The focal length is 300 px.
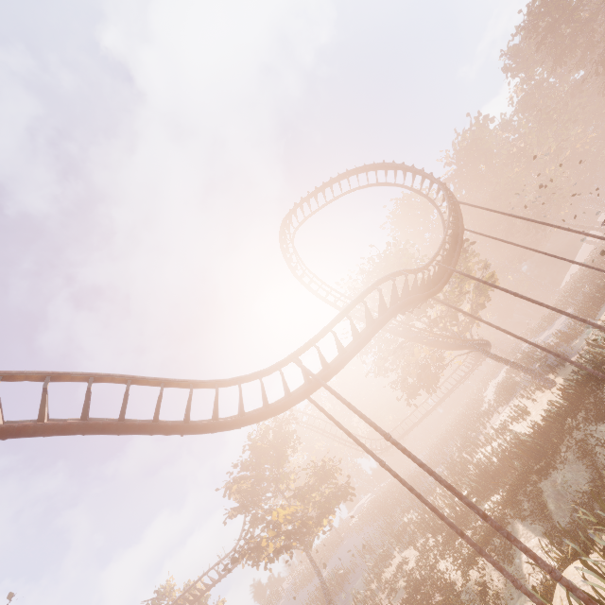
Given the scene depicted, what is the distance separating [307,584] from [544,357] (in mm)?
43559

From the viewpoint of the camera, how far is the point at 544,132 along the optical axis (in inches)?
2263

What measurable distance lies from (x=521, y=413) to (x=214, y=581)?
118 ft

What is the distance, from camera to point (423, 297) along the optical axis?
14242 millimetres

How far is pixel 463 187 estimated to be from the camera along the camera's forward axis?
68.6 m

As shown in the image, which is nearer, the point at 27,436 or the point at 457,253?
the point at 27,436

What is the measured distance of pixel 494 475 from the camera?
2061 centimetres

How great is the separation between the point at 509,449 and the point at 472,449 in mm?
8233

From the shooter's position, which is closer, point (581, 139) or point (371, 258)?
point (371, 258)

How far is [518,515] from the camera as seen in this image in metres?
13.6

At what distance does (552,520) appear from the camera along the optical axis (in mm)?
12609

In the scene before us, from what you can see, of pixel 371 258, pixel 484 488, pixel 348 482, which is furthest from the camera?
pixel 371 258

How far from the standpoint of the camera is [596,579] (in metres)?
7.98

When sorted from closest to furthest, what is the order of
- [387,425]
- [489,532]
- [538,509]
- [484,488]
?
[538,509]
[489,532]
[484,488]
[387,425]

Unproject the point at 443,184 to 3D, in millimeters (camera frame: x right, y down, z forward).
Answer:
(11088, -9234, 23734)

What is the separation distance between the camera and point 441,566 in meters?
17.9

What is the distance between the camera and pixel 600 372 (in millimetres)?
14305

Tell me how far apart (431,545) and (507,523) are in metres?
9.54

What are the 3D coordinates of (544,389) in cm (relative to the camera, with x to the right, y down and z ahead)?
(2042, 739, 2558)

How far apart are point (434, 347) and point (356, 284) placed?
1491 cm

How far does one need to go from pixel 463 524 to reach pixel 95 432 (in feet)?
73.6

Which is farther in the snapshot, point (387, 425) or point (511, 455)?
point (387, 425)

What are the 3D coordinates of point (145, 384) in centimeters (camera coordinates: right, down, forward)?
(-467, 242, 897)
